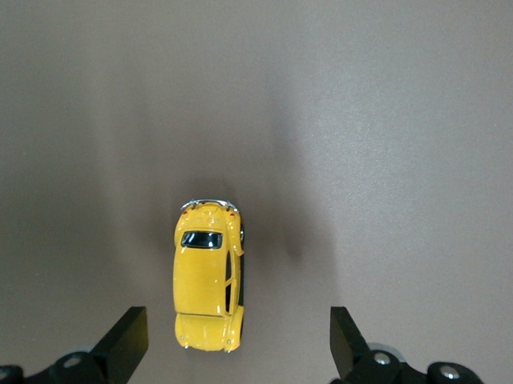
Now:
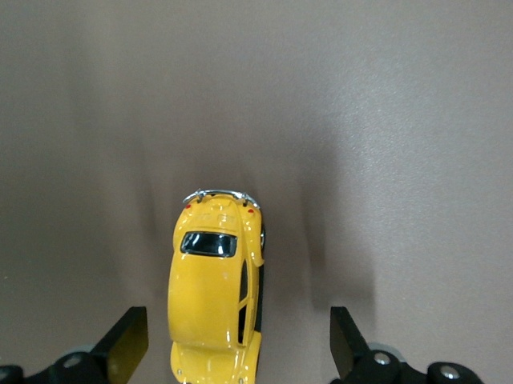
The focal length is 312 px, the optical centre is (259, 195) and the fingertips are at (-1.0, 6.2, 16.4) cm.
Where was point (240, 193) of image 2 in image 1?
[223, 201]
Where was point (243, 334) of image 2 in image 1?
[229, 306]
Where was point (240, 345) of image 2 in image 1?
[228, 313]
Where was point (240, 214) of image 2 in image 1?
[224, 217]
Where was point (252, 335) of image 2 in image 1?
[236, 308]
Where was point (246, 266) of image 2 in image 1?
[230, 255]
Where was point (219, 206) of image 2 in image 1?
[208, 211]
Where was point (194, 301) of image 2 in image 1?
[192, 284]
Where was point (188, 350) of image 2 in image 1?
[189, 320]
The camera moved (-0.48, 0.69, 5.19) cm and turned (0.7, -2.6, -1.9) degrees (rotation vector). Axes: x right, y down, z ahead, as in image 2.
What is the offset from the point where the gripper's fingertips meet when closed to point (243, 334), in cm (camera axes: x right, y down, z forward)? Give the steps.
In image 1: (229, 306)
Lens distortion: small
Without the rotation = (229, 306) rotated by (-0.7, 2.6, 1.9) degrees = (239, 309)
Parallax in y = 309 - 334 = -25 px
Pixels from centre = 309 - 195 = 114 px
Depth = (focal length * move down - pixels from centre * move ahead) / parallax = (312 * 0.69 - 114 * 5.19) / (-25) = (215.28 - 591.66) / (-25) = -376.38 / (-25) = 15.1 cm
Right of the camera = (x - centre x) * depth / focal length = (243 - 259) * 15.1 / 312 = -0.8 cm
Down from the camera = (y - centre y) * depth / focal length = (334 - 195) * 15.1 / 312 = 6.7 cm
From the fingertips = (right, down, depth) - fingertips = (-0.8, 6.7, 15.1) - (-1.0, 6.2, 16.4) = (0.2, 0.5, -1.3) cm
Between the fingers? yes
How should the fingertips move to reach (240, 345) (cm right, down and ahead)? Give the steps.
In image 1: (228, 313)
Lens distortion: small
Without the rotation = (228, 313) rotated by (-0.7, 2.6, 1.9) degrees = (238, 316)
Parallax in y = 316 - 345 = -29 px
Pixels from centre = 316 - 195 = 121 px
Depth = (focal length * move down - pixels from centre * move ahead) / parallax = (312 * 0.69 - 121 * 5.19) / (-29) = (215.28 - 627.99) / (-29) = -412.71 / (-29) = 14.2 cm
Right of the camera = (x - centre x) * depth / focal length = (240 - 259) * 14.2 / 312 = -0.9 cm
Down from the camera = (y - centre y) * depth / focal length = (345 - 195) * 14.2 / 312 = 6.8 cm
From the fingertips = (right, down, depth) - fingertips = (-0.9, 6.8, 14.2) - (-1.0, 6.2, 16.4) = (0.1, 0.6, -2.2) cm
Between the fingers? yes
